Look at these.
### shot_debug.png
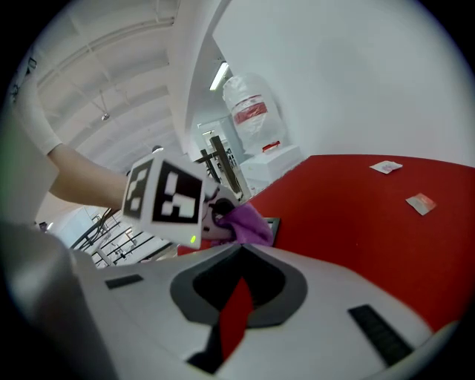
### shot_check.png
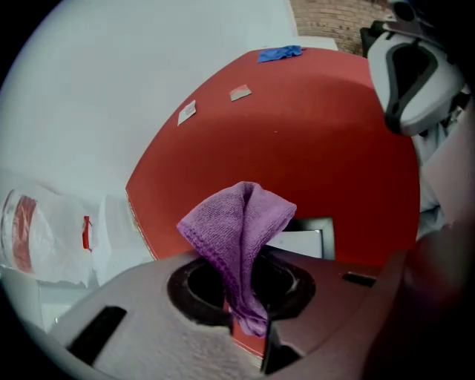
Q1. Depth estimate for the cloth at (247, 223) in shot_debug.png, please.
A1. About 19 cm.

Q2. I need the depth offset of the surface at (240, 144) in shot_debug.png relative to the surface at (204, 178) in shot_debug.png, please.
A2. About 493 cm.

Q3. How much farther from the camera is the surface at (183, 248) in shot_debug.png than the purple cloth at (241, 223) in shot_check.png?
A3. 21 cm.

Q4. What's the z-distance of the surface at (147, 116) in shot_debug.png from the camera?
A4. About 315 cm.

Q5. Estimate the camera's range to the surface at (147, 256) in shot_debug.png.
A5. About 151 cm.

